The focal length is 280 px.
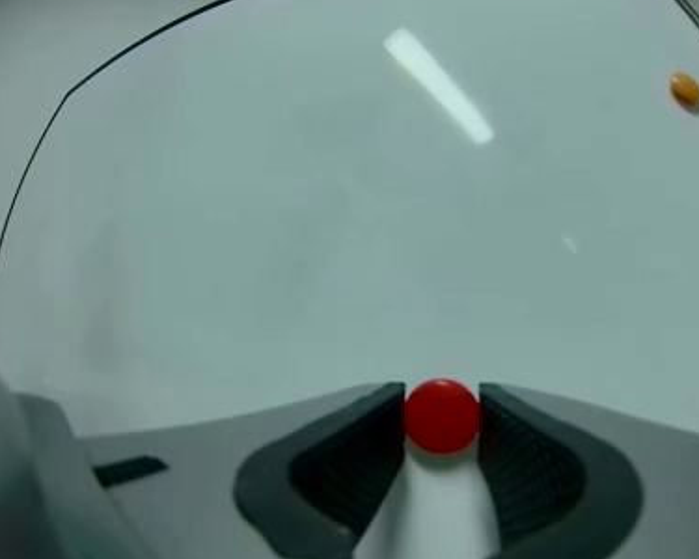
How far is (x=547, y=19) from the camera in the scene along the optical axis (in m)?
0.132

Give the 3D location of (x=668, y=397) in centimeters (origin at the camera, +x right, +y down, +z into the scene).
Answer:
(14.2, 6.6, 7.5)

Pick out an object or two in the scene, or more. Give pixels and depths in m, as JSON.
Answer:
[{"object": "small red magnet", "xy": [444, 416], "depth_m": 0.102}, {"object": "whiteboard", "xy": [407, 226], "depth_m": 0.137}, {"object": "orange magnet", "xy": [686, 92], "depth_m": 0.077}]

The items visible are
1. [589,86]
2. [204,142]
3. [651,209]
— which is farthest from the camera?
[204,142]

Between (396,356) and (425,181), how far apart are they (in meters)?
0.090

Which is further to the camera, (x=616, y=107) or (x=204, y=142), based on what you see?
(x=204, y=142)

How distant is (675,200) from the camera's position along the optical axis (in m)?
0.084

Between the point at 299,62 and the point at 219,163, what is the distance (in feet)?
0.335

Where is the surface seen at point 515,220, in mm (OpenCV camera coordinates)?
(79, -28, 118)

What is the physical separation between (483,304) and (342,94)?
0.164 meters

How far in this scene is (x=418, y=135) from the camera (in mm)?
145

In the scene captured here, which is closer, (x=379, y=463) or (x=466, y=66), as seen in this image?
(x=379, y=463)

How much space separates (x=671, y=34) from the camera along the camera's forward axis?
0.275 feet

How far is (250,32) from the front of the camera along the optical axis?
238 millimetres

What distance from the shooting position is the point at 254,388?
0.148 m

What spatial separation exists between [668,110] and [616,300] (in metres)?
0.155

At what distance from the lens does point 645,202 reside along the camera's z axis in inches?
3.61

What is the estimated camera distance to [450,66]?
14.9 centimetres
